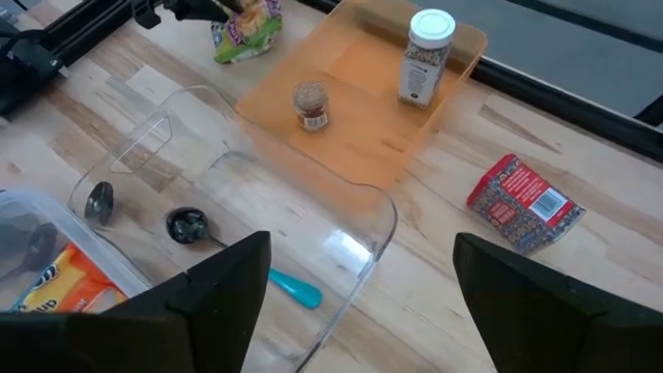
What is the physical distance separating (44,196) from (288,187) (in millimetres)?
223

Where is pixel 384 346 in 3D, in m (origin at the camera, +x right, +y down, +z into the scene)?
(0.051, 0.152, 0.320)

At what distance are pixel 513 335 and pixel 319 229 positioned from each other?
0.303 meters

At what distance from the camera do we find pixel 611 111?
0.396 m

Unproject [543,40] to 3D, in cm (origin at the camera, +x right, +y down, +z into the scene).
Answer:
(102.3, -71.0, 161.1)

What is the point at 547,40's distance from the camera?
5.281ft

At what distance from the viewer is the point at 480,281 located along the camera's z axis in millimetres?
90

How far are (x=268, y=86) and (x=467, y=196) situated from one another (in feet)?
0.858

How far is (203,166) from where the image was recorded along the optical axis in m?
0.423

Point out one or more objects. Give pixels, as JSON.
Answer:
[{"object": "empty clear container", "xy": [311, 217]}]

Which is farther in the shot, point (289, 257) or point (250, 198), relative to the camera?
point (250, 198)

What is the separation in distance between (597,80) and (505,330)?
188.9 centimetres

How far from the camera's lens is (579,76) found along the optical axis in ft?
4.950

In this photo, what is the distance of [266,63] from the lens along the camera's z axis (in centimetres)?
48.6

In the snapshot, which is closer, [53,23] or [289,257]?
[289,257]

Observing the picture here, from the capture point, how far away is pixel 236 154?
16.77 inches

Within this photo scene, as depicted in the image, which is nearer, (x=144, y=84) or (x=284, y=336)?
(x=284, y=336)

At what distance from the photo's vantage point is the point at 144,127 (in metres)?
0.456
